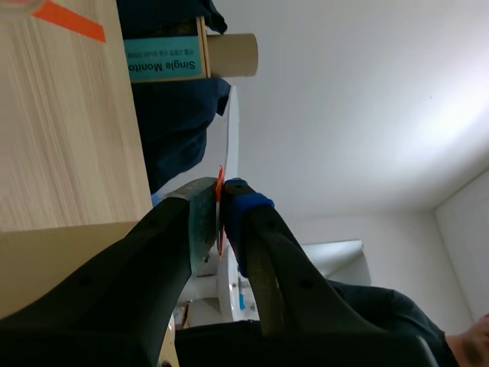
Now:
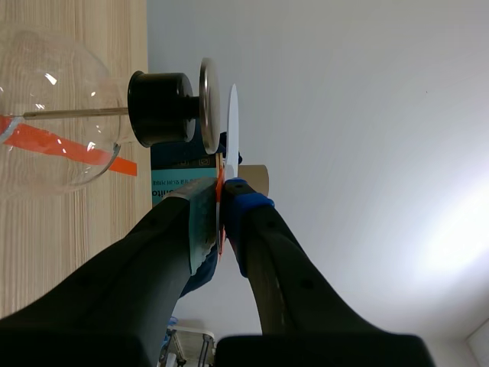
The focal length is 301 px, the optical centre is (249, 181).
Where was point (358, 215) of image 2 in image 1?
[350, 97]
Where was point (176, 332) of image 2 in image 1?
hidden
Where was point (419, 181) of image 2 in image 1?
[417, 58]
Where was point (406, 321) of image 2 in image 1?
[383, 197]
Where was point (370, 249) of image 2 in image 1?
[358, 132]
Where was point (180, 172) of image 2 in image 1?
[157, 42]
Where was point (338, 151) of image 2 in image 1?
[334, 21]
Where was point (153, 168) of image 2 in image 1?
[126, 37]
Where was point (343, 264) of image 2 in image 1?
[330, 147]
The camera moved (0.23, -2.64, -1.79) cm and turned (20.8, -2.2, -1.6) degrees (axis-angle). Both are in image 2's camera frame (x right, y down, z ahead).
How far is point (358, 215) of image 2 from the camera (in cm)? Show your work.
Match in image 1: (350, 97)
Lens distortion: small
Corrected for the turn = (350, 97) rotated by (-20.8, 2.2, 1.6) degrees = (360, 211)
Disparity in y = 211 - 215 = -4 px, too small to triangulate
Estimated depth ≈ 137.3 cm
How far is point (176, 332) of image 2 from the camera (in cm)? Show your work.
Match in image 1: hidden, so can't triangulate
Estimated depth ≈ 198.3 cm
